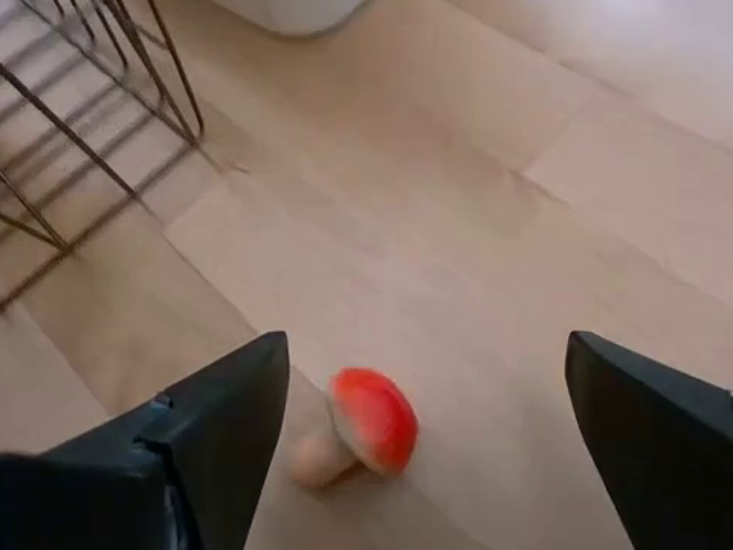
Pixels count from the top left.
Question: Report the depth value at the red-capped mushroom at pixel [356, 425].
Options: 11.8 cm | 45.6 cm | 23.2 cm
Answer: 11.8 cm

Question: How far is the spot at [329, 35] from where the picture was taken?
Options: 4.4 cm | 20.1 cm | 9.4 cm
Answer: 20.1 cm

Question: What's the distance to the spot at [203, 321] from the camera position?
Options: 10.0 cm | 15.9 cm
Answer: 15.9 cm

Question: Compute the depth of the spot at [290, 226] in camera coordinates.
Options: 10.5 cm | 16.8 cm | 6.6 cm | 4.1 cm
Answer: 16.8 cm

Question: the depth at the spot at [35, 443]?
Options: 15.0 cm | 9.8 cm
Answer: 15.0 cm

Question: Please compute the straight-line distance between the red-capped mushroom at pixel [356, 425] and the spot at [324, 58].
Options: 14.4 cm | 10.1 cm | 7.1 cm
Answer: 14.4 cm

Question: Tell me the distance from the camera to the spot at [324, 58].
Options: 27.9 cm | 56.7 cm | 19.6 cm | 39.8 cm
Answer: 19.6 cm

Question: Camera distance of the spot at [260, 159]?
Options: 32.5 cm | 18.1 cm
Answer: 18.1 cm

